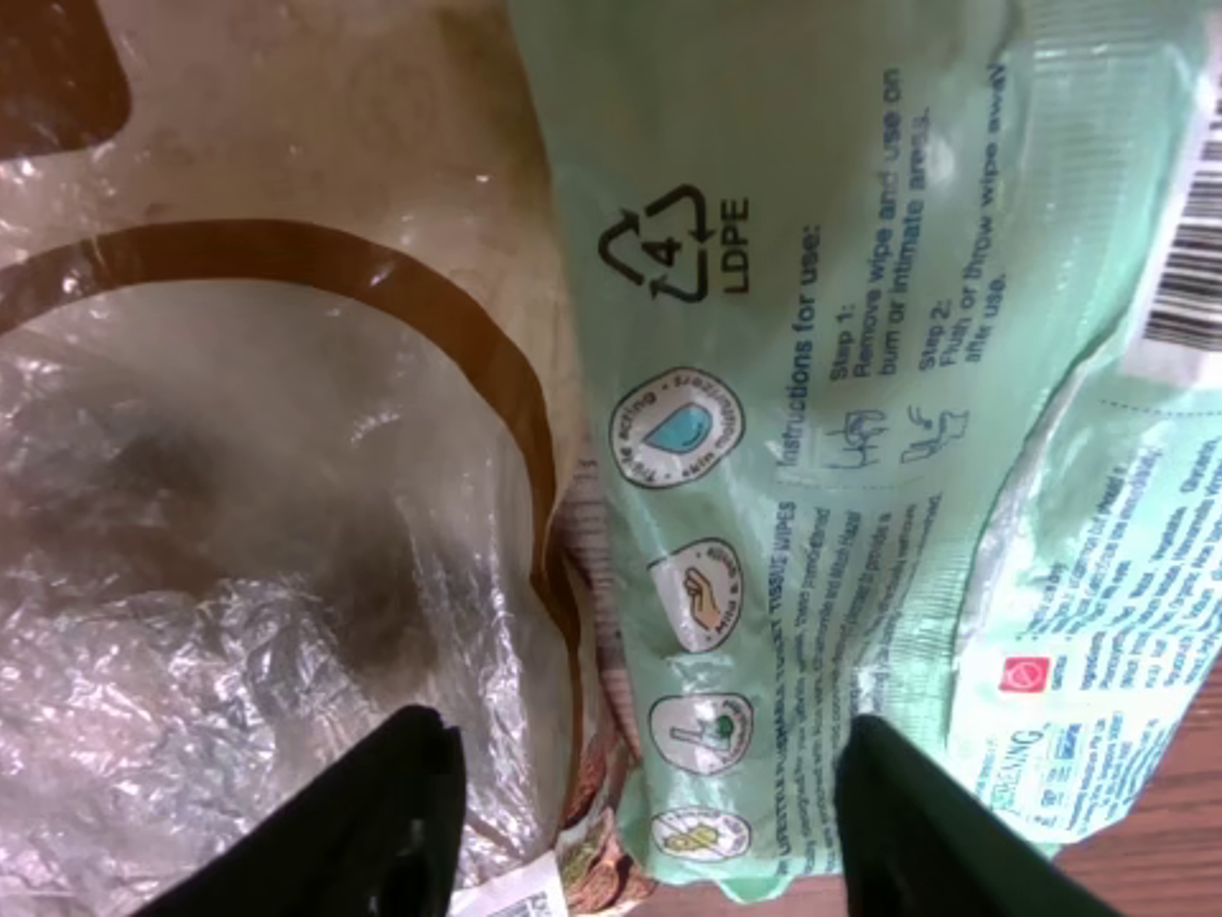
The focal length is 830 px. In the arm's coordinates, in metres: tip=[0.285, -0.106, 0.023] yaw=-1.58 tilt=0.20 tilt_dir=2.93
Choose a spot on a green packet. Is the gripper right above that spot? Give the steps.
Green packet: pixel (991, 240)
Going straight down, the gripper lands at: (639, 641)
Error right in the picture ≈ 0.031 m
Error up in the picture ≈ 0.055 m
Picture right, in the arm's axes = (cos(yaw), sin(yaw)) = (cos(-1.58), sin(-1.58)) = (-0.009, -1.000)
Picture up, in the arm's axes = (-sin(yaw), cos(yaw)) = (1.000, -0.009)
Move = error right × picture right + error up × picture up = 0.031 × (-0.009, -1.000) + 0.055 × (1.000, -0.009) = (0.055, -0.031) m
Goal = tip + move = (0.285, -0.106) + (0.055, -0.031) = (0.340, -0.137) m
Length of the move = √(0.055² + (-0.031)²) = 0.063 m
Lined up (within 0.02 m)? 0.063 ≥ 0.02, so no
